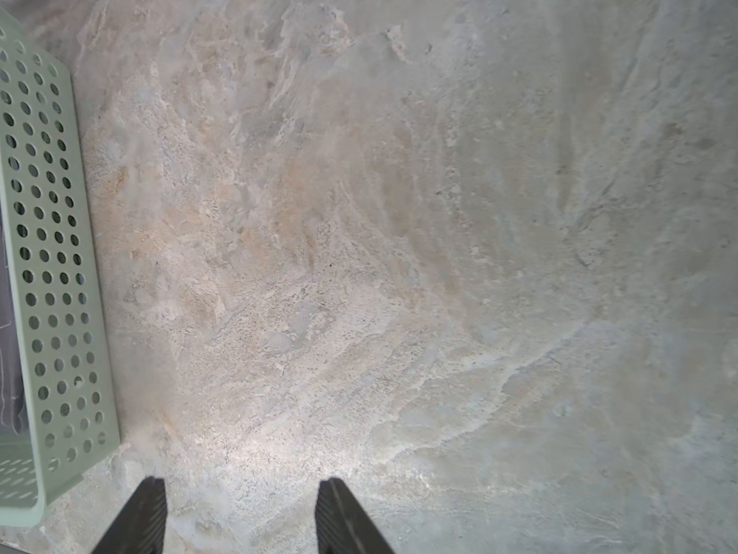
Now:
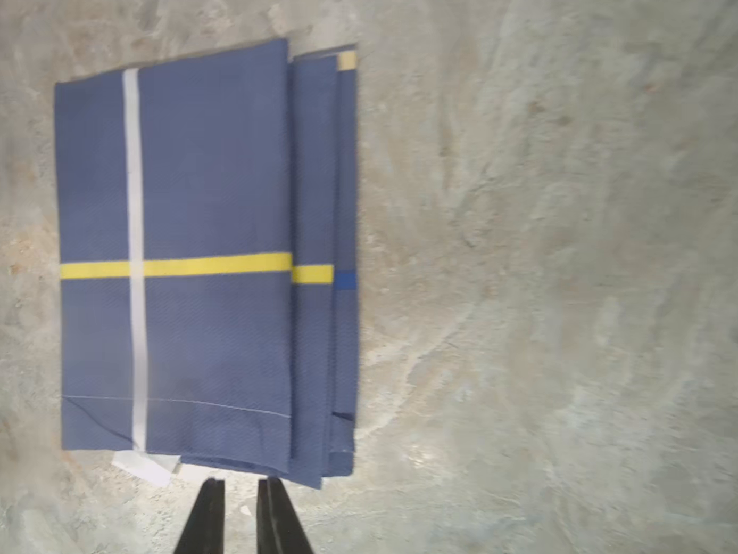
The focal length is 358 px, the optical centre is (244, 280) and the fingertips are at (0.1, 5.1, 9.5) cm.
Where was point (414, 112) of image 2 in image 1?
[533, 130]
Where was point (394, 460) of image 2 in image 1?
[481, 464]
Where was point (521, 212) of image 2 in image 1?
[645, 235]
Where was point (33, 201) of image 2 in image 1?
[156, 196]
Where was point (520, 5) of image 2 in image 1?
[663, 25]
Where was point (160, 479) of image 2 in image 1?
[249, 451]
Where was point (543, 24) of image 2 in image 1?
[689, 45]
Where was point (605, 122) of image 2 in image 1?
out of view
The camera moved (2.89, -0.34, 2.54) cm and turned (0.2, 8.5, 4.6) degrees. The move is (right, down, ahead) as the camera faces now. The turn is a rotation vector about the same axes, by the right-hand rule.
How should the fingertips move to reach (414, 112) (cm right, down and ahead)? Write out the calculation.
Same point in image 1: (533, 130)
Lens distortion: small
Corrected for the turn = (533, 130) rotated by (-0.2, -8.5, -4.6) degrees = (443, 127)
Shift in x = 443 − 414 = 29 px
Pixels from centre = 443 − 244 = 199 px
Depth = (focal length × move right − pixels from centre × move ahead) ÷ shift = (358 × 2.89 − 199 × 2.54) ÷ 29 = (1034.62 − 505.46) ÷ 29 = 529.16 ÷ 29 = 18.2 cm
Right of the camera ≈ 8.6 cm
Down from the camera ≈ -7.9 cm
From the fingertips = (right, down, depth) − fingertips = (8.6, -7.9, 18.2) − (0.1, 5.1, 9.5) = (8.5, -13.0, 8.7) cm
Would the fingertips close on that exact spot? no
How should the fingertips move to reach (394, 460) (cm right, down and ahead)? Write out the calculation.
Same point in image 1: (481, 464)
Lens distortion: small
Corrected for the turn = (481, 464) rotated by (-0.2, -8.5, -4.6) degrees = (424, 434)
Shift in x = 424 − 394 = 30 px
Pixels from centre = 424 − 244 = 180 px
Depth = (focal length × move right − pixels from centre × move ahead) ÷ shift = (358 × 2.89 − 180 × 2.54) ÷ 30 = (1034.62 − 457.2) ÷ 30 = 577.42 ÷ 30 = 19.2 cm
Right of the camera ≈ 8.0 cm
Down from the camera ≈ 9.0 cm
From the fingertips = (right, down, depth) − fingertips = (8.0, 9.0, 19.2) − (0.1, 5.1, 9.5) = (7.9, 3.9, 9.7) cm
Would the fingertips close on that exact spot? no
